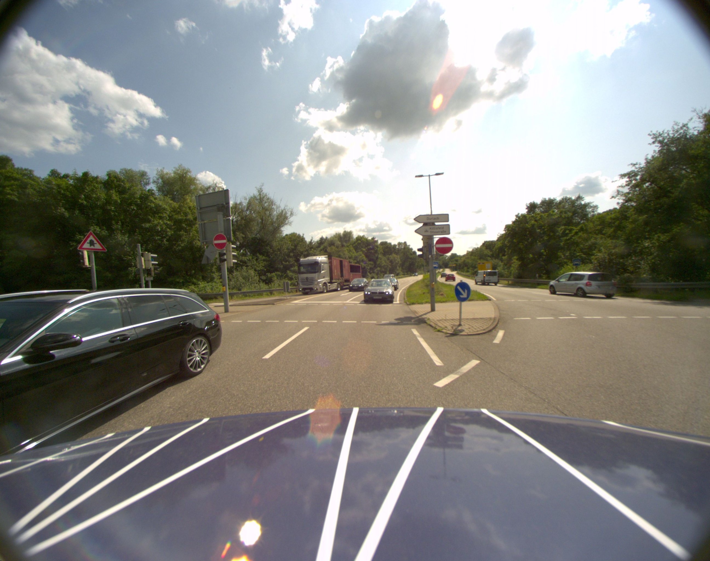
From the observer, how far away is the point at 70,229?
19454 millimetres

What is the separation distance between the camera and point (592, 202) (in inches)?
2006

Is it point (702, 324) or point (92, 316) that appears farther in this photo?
point (702, 324)

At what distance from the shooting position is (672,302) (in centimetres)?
1297

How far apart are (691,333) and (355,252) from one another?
205 feet

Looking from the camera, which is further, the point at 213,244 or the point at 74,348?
the point at 213,244

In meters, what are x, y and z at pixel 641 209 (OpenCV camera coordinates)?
(17.24, -4.44, 15.06)

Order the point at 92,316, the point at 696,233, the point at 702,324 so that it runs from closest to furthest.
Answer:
the point at 92,316
the point at 702,324
the point at 696,233

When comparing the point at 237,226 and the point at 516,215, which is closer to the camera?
the point at 516,215

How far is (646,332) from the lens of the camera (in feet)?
21.4

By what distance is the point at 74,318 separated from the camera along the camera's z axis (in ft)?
8.52

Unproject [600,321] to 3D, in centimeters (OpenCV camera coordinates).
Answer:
(799, 124, 818)

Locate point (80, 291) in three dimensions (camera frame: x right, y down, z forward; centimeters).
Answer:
(-2283, 63, 2061)

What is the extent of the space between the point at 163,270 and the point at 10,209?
391 inches

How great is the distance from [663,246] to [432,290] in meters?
15.6

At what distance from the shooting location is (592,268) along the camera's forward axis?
65.2ft

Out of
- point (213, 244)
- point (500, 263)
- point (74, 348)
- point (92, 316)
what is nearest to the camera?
point (92, 316)

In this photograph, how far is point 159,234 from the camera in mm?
23626

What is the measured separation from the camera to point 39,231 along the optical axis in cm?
2214

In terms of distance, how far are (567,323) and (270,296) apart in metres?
23.0

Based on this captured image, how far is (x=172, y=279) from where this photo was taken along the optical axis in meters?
24.3

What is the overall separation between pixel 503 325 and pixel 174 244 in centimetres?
3008

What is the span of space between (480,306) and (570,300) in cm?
682
